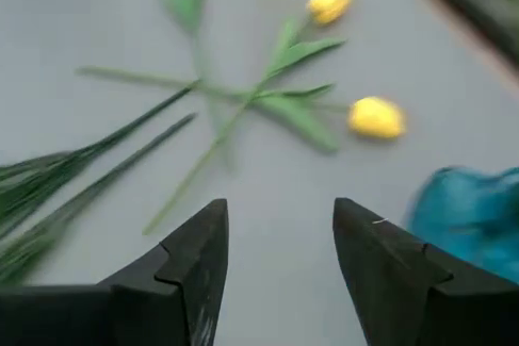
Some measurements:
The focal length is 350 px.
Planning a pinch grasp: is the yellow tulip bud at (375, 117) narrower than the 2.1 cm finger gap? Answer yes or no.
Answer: no
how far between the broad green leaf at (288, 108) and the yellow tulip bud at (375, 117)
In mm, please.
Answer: 79 mm or so.
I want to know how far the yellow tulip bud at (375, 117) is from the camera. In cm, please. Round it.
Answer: Approximately 31 cm.
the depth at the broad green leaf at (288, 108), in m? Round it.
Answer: The depth is 0.33 m.
